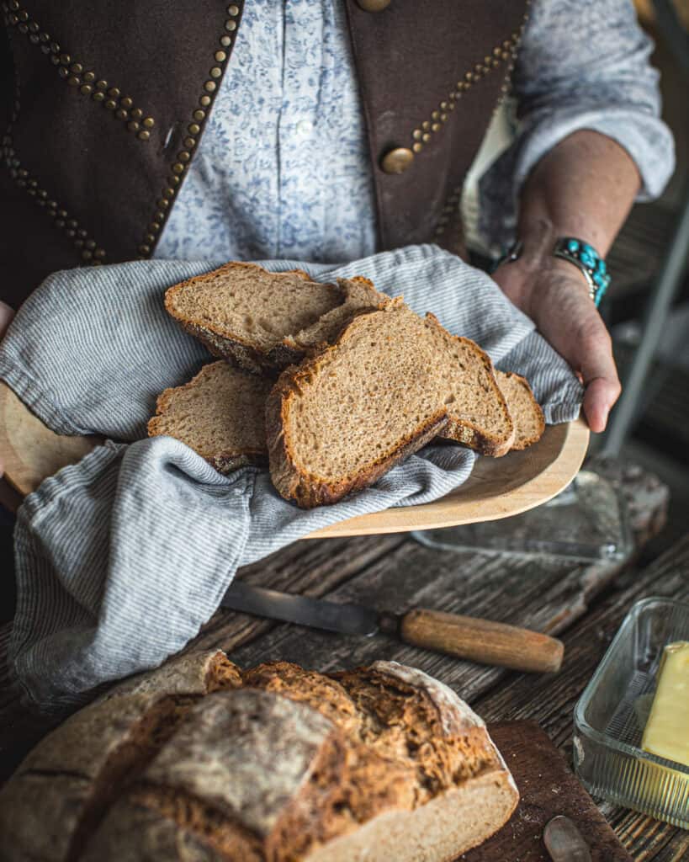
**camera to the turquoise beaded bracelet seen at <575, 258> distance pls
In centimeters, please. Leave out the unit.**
80.8

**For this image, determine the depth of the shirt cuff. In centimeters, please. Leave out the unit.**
88.5

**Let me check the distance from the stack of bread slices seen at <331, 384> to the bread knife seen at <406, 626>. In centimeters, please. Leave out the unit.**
14.7

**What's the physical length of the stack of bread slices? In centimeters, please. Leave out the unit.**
21.5

